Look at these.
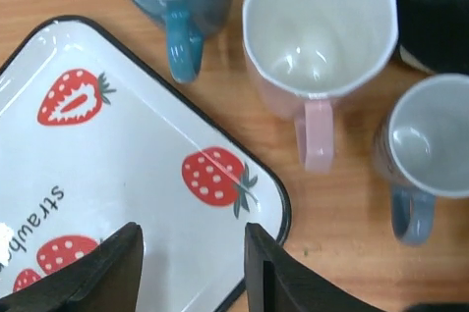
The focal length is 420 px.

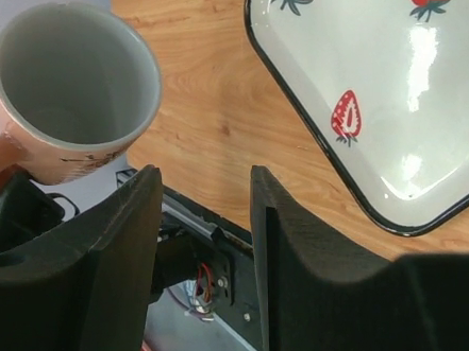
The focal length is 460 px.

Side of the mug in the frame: left.
